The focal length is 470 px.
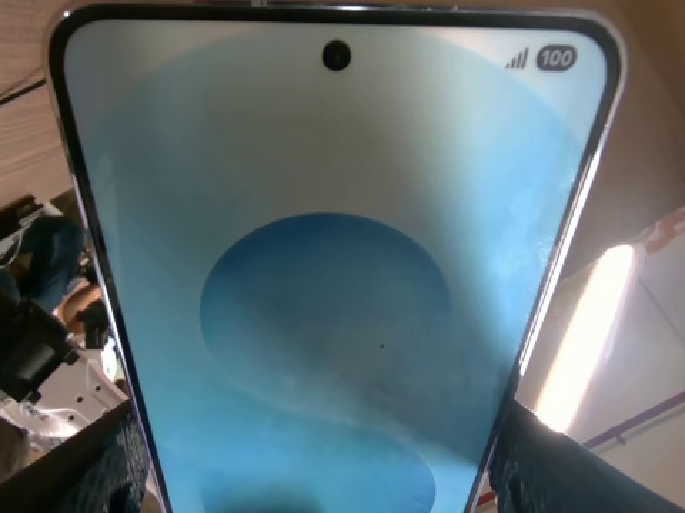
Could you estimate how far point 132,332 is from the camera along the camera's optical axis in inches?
3.02

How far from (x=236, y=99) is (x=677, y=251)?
10.629 ft

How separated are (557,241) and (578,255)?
0.974 m

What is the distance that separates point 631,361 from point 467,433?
3.009m

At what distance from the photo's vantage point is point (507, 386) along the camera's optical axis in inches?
3.32

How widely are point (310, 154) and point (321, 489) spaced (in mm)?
70

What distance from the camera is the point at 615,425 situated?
8.353ft

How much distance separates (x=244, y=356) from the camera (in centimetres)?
8.0

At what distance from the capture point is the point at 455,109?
0.063 meters

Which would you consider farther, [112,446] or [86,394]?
[86,394]

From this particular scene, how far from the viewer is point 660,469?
2435mm

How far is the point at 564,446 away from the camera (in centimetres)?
7.1

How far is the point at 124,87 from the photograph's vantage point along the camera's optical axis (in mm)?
59

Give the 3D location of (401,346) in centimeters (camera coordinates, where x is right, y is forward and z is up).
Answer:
(1.0, 8.0, -1.6)

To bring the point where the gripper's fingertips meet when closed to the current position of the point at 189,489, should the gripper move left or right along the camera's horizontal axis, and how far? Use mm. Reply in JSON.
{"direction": "left", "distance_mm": 26}

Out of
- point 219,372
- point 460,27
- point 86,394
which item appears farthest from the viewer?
point 86,394

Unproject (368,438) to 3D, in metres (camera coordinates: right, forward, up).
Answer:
(0.005, 0.089, -0.035)

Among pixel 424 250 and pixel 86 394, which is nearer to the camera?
pixel 424 250

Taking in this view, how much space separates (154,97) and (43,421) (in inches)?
18.61

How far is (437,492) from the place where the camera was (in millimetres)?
98

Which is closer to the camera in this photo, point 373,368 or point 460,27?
point 460,27

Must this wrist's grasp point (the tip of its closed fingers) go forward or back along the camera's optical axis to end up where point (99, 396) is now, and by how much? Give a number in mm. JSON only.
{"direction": "forward", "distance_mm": 340}

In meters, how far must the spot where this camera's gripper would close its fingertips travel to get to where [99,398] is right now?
0.424

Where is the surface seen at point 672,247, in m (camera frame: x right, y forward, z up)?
(1.872, 2.696, 0.053)

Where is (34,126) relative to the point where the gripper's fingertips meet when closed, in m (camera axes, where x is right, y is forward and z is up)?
(-0.250, 0.275, 0.143)

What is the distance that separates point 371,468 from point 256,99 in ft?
0.240

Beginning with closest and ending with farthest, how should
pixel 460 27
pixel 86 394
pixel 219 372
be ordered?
pixel 460 27 < pixel 219 372 < pixel 86 394
